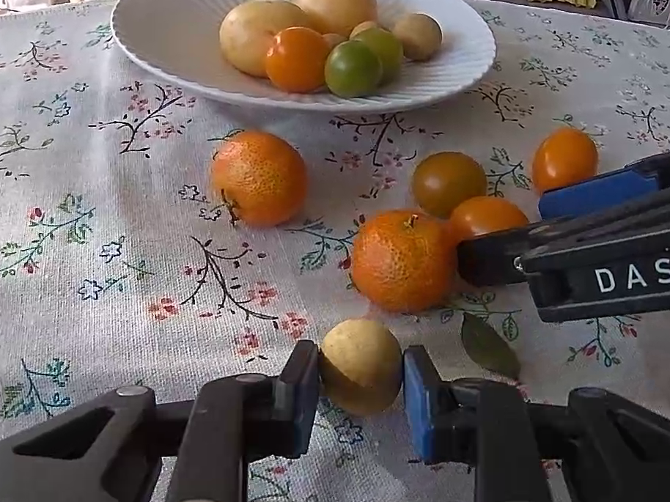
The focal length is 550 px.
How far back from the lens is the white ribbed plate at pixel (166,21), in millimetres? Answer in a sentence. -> Looking through the camera, the white ribbed plate at pixel (166,21) is about 278 millimetres away.
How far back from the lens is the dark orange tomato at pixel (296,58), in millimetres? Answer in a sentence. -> Looking through the camera, the dark orange tomato at pixel (296,58) is about 247 millimetres away.
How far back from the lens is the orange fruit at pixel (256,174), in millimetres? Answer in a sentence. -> Looking through the camera, the orange fruit at pixel (256,174) is about 195 millimetres away.
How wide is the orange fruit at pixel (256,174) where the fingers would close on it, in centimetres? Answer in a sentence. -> From the image, the width of the orange fruit at pixel (256,174) is estimated at 3.8 centimetres.
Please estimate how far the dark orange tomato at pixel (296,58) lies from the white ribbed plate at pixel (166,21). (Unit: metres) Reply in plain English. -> Straight-line distance, the dark orange tomato at pixel (296,58) to the white ribbed plate at pixel (166,21): 0.092 metres.
